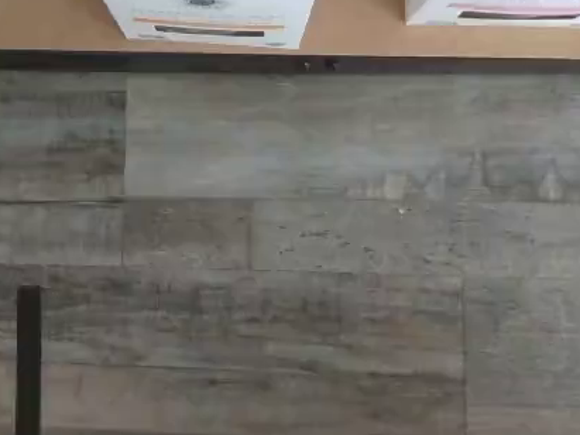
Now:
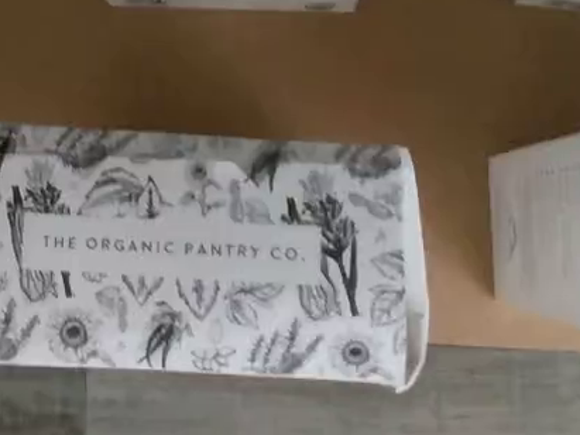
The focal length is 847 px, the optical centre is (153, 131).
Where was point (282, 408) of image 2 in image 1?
[264, 130]
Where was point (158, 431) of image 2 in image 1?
[177, 148]
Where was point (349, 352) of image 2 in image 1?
out of view
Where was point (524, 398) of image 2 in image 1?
[431, 116]
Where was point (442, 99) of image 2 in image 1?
out of view
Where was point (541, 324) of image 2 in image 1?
[435, 38]
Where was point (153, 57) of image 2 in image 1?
out of view
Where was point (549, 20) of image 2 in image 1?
out of view
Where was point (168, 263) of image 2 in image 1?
out of view
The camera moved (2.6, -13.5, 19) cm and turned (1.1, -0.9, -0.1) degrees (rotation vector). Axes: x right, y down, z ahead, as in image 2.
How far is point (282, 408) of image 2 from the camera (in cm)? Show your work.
In image 1: (264, 130)
Lens distortion: small
Corrected for the turn = (264, 130) rotated by (-1.1, 0.9, 0.1) degrees = (278, 146)
Parallax in y = 146 − 408 = -262 px
Pixels from centre = 146 − 131 = 15 px
Depth = (focal length × move down − pixels from centre × move ahead) / parallax = (847 × (-13.5) − 15 × 19) / (-262) = (-11434.5 − 285) / (-262) = -11719.5 / (-262) = 44.7 cm
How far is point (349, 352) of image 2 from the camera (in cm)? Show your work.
In image 1: out of view, so can't triangulate
Estimated depth ≈ 20.9 cm
